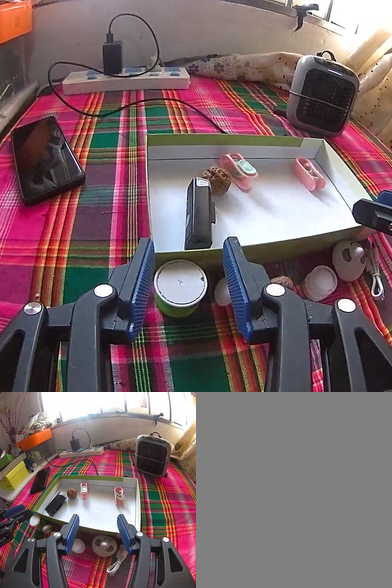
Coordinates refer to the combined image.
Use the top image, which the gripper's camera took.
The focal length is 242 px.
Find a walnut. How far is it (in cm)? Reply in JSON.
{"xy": [216, 180], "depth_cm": 23.2}
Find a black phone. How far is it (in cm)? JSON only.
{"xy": [46, 160], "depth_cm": 24.7}
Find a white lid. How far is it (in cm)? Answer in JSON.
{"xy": [181, 287], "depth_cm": 14.2}
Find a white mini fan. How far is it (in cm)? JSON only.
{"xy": [349, 260], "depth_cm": 17.7}
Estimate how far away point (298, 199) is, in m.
0.25
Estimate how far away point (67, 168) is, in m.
0.24
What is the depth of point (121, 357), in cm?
12.7
